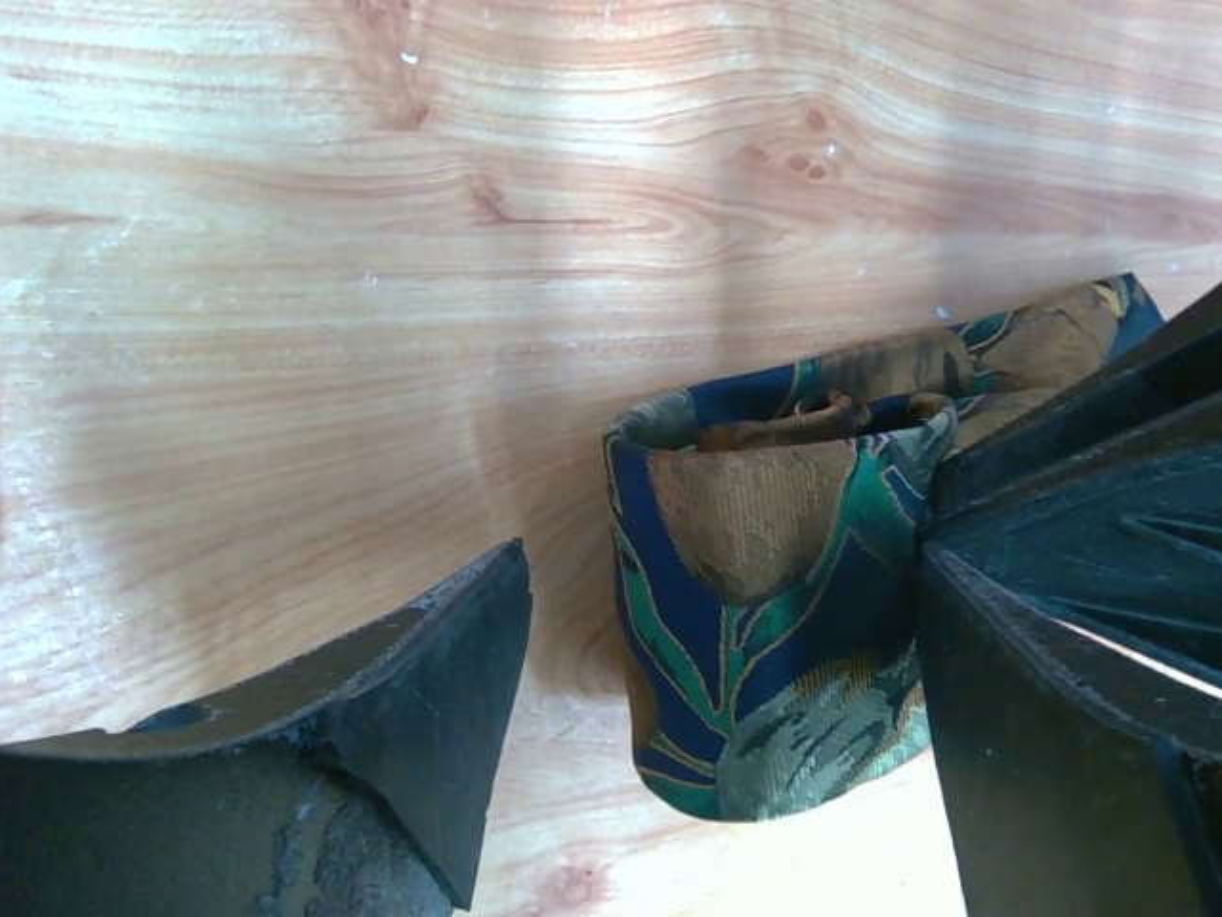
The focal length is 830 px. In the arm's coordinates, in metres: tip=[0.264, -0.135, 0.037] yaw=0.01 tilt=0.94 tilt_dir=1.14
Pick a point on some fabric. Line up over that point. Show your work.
Fabric: pixel (772, 463)
Going straight down, the gripper lands at: (721, 562)
Error right in the image: about -0.007 m (measured in the arm's xy plane; from this camera angle, the point appears right of the landing spot)
Error up in the image: about 0.020 m
Image right, in the arm's axes = (cos(yaw), sin(yaw)) = (cos(0.01), sin(0.01)) = (1.000, 0.010)
Image up, in the arm's axes = (-sin(yaw), cos(yaw)) = (-0.010, 1.000)
Move = error right * image right + error up * image up = -0.007 * (1.000, 0.010) + 0.020 * (-0.010, 1.000) = (-0.007, 0.020) m
Target = tip + move = (0.264, -0.135) + (-0.007, 0.020) = (0.257, -0.115) m
Length of the move = sqrt((-0.007)^2 + 0.020^2) = 0.021 m
Already lined up (within 0.02 m)? 0.021 >= 0.02, so no
